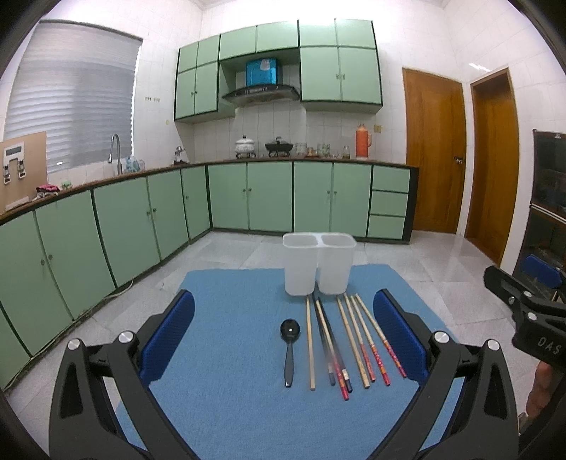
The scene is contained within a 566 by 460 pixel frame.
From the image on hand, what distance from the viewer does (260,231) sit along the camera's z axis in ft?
7.41

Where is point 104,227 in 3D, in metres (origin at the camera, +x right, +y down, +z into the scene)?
(-1.131, -0.025, 1.020)

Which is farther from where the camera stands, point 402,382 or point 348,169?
point 348,169

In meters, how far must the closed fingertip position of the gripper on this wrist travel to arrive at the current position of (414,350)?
0.08

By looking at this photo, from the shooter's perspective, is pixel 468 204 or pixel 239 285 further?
pixel 468 204

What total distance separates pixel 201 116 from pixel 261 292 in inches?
95.90

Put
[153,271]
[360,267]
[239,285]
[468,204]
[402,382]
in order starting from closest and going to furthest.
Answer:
[402,382] → [239,285] → [360,267] → [153,271] → [468,204]

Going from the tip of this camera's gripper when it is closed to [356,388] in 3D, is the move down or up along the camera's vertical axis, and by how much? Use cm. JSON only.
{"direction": "down", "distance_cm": 18.7}

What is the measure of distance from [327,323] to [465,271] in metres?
1.77

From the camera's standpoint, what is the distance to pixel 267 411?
209 mm

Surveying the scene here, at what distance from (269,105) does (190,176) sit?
1.28 m

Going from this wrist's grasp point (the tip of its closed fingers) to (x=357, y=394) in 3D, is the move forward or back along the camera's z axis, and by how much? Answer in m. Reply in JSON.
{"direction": "forward", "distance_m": 0.095}

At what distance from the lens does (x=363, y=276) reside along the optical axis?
531 mm

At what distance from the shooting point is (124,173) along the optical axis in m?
1.55

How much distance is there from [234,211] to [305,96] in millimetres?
1380

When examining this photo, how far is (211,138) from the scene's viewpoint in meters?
2.58

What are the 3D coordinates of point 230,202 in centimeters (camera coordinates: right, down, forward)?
(-57.3, -30.2, 222.8)

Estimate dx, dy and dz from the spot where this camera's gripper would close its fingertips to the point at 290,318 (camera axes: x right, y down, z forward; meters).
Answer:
(0.011, 0.131, 0.262)

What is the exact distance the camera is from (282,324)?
0.37m

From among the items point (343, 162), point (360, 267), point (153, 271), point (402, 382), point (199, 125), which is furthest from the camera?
point (199, 125)

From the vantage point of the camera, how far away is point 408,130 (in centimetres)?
201.0

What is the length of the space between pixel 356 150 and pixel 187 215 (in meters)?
1.69

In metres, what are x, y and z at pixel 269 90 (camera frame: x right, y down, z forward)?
(-0.146, -1.399, 1.816)

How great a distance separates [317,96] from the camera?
175.1 centimetres

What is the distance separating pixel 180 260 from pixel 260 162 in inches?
45.70

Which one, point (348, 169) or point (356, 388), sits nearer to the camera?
point (356, 388)

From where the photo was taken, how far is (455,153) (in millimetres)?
1927
